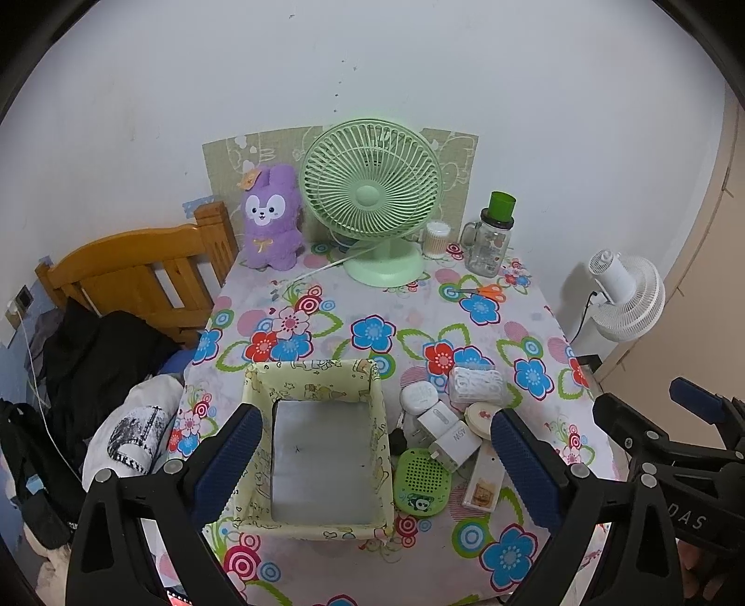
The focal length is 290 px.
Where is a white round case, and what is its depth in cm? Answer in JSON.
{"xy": [419, 396], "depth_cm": 38.7}
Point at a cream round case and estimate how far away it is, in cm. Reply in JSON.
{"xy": [482, 412], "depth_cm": 36.8}
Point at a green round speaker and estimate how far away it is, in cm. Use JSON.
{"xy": [421, 480], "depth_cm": 32.3}
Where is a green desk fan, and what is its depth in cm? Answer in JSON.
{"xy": [372, 200], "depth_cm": 38.4}
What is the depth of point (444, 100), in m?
0.432
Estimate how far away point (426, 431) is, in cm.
35.5
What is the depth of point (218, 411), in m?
0.375
